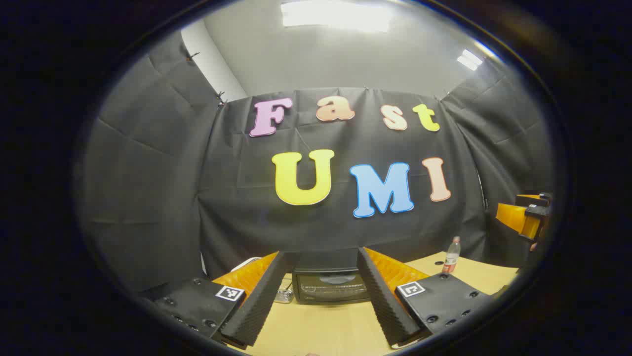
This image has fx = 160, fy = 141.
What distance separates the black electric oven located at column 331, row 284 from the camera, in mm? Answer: Around 419 mm
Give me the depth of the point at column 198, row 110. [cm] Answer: Around 83.3 cm
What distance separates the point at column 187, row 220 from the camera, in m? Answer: Around 0.611 m
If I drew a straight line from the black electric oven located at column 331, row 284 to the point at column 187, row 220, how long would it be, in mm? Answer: Around 778 mm
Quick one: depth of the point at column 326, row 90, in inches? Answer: Around 45.8 in
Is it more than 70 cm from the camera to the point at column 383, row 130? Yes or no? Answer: Yes
